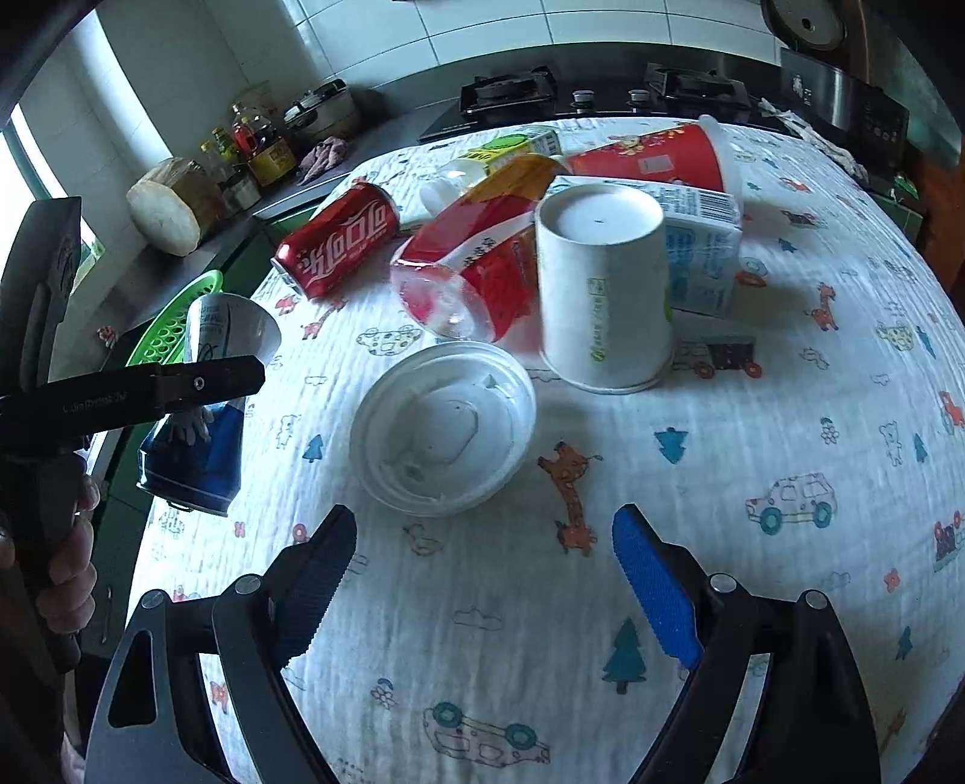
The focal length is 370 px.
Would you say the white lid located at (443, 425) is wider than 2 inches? Yep
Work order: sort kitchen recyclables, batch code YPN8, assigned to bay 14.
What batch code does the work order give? The batch code is YPN8.
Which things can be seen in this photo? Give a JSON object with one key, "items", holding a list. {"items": ["drink cans", "plastic bottles", "paper cups", "round lid", "carton", "patterned cloth", "gas stove", "green basket", "grippers", "hand"]}
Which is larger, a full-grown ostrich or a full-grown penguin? A full-grown ostrich is larger than a full-grown penguin.
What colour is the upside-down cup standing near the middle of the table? The upside-down cup is white.
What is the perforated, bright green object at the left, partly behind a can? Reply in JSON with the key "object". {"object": "plastic basket"}
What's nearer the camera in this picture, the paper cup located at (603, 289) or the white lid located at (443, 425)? paper cup
